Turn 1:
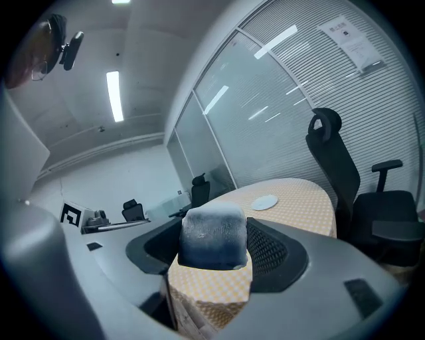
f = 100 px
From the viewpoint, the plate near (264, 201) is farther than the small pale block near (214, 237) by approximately 0.4 m.
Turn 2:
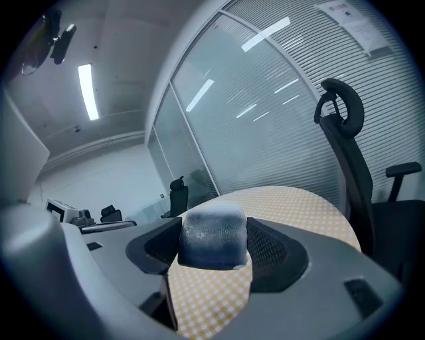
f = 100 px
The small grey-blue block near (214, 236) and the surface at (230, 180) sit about 0.9 m from each other.
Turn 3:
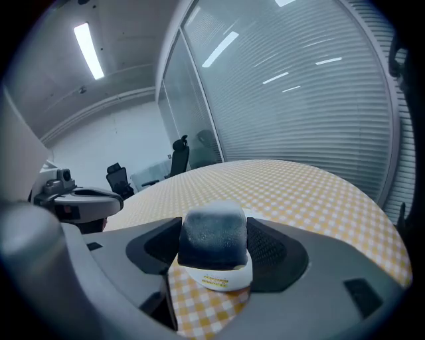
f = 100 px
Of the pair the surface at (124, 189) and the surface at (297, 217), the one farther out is the surface at (124, 189).
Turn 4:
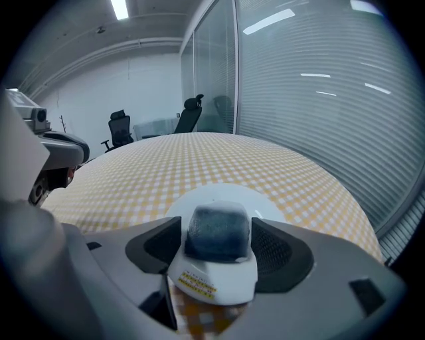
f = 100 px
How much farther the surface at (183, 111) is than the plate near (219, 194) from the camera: 1.0 m.
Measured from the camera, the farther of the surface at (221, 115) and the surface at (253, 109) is the surface at (221, 115).
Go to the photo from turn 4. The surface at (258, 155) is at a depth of 0.3 m.
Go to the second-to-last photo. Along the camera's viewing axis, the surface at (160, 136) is 2.5 m out.
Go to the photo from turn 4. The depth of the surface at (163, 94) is 2.0 m.
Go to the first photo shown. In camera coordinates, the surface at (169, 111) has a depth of 2.1 m.
